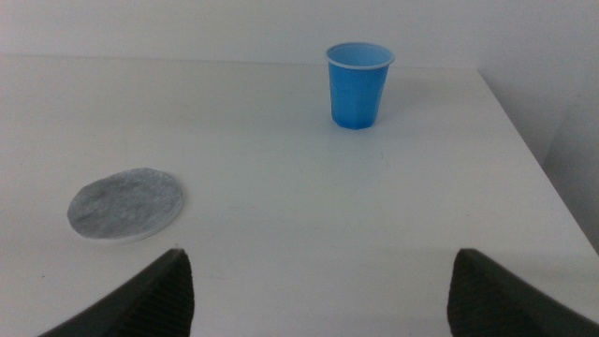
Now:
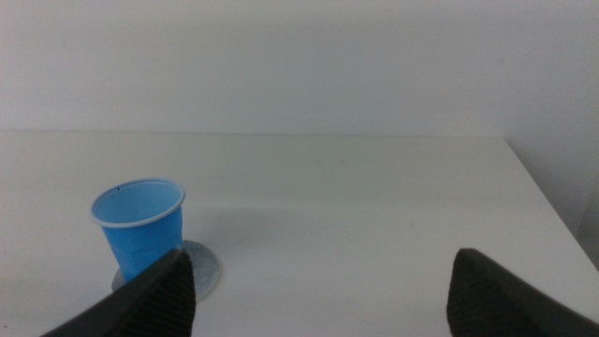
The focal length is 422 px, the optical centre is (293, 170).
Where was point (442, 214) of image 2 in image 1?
[412, 144]
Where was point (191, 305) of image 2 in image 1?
on the gripper
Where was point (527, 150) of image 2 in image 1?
[499, 82]
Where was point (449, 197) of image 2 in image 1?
[420, 127]
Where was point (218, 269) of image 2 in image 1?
[183, 197]
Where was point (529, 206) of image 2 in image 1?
[498, 135]
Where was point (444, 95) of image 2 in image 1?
[420, 23]
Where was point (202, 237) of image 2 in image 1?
[166, 166]
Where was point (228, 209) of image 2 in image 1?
[194, 138]
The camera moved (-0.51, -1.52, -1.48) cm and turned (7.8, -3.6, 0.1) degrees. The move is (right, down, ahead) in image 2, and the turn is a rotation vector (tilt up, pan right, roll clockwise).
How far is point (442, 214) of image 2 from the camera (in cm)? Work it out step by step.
In image 1: (412, 144)
Lens distortion: small
Without the rotation = (412, 144) rotated by (-7.8, 3.6, -0.1) degrees = (441, 201)
Shift in y = 201 - 214 = -13 px
Pixels from centre = 201 - 170 = 31 px
Depth = (focal length · move down - pixels from centre · move ahead) / shift = (422 · (-1.52) - 31 · (-1.48)) / (-13) = (-641.44 - (-45.88)) / (-13) = -595.56 / (-13) = 45.8 cm
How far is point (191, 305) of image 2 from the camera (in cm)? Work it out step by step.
In image 1: it moves with the camera, so can't triangulate
Estimated depth ≈ 11.6 cm
